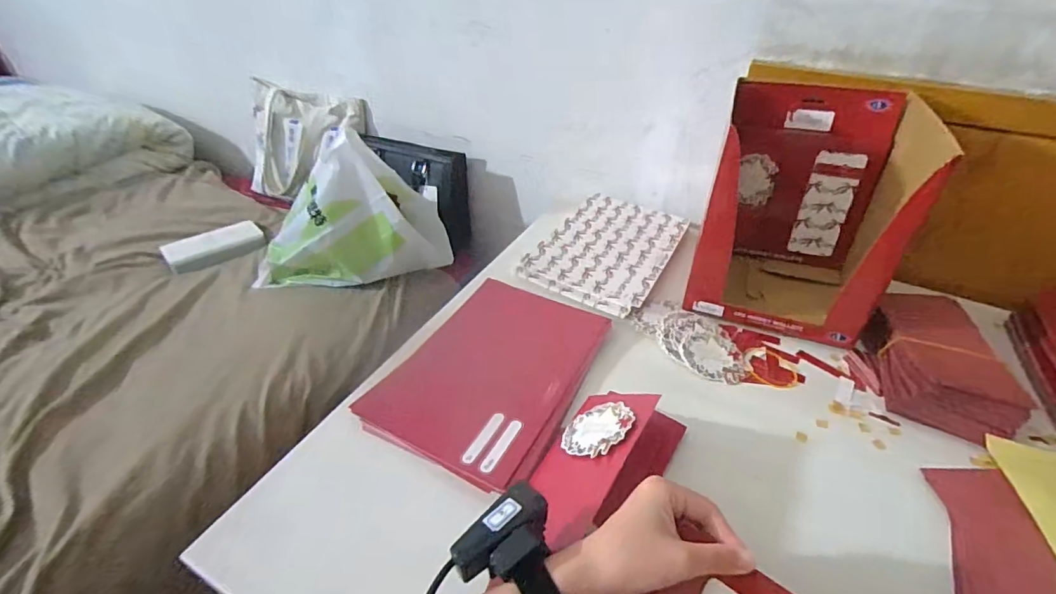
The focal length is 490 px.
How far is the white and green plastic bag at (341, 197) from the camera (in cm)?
80.0
